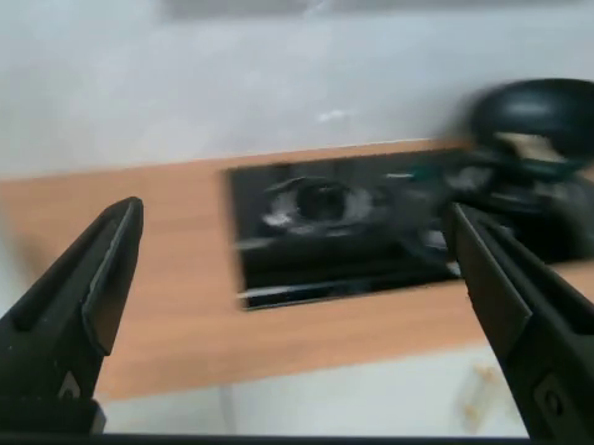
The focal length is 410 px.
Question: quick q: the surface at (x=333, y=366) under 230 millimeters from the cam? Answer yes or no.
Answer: no

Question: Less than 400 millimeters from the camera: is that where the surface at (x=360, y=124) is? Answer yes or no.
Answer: no

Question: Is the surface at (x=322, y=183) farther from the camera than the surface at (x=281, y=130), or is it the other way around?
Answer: the surface at (x=281, y=130)

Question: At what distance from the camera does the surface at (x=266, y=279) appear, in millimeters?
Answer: 550 millimeters

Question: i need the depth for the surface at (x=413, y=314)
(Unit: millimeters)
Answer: 511 millimeters

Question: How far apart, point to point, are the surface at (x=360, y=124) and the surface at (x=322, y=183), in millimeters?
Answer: 279 millimeters

